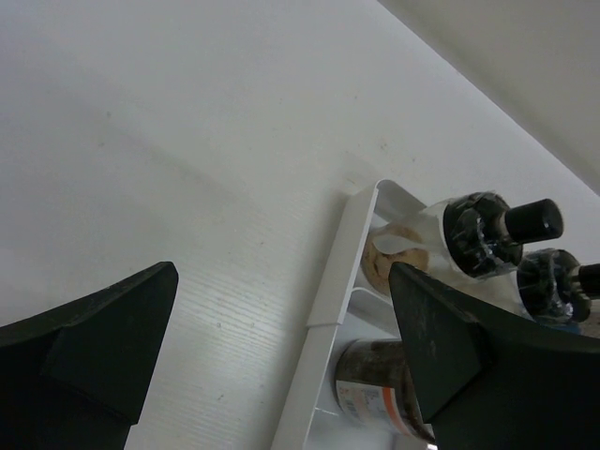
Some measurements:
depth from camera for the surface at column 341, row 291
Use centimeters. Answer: 25.8 cm
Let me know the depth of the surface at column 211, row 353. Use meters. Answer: 0.238 m
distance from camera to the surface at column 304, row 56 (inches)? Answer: 14.3 in
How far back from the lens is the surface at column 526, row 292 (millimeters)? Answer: 266 mm
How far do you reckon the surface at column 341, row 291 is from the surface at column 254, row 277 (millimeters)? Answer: 64 mm
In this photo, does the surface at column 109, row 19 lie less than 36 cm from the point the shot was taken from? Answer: yes
